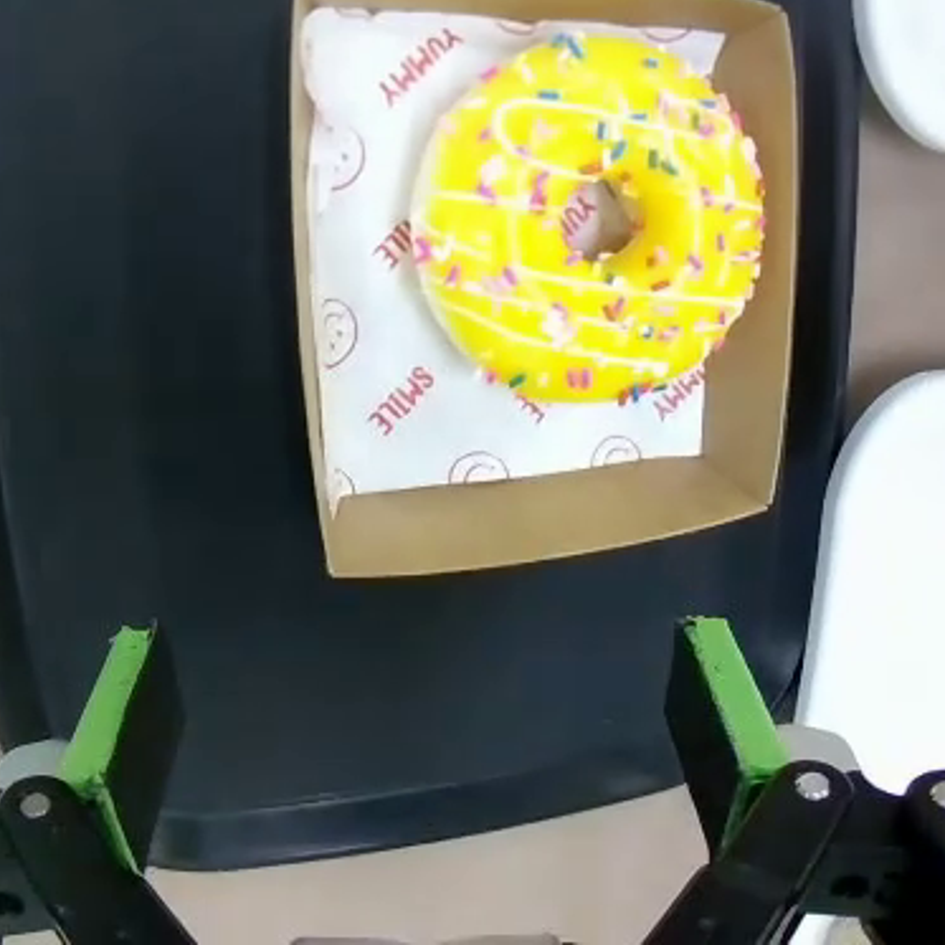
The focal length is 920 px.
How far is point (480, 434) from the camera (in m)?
0.26
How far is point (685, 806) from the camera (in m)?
0.31
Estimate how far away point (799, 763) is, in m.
0.10
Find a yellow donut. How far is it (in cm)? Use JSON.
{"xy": [586, 110], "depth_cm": 20.8}
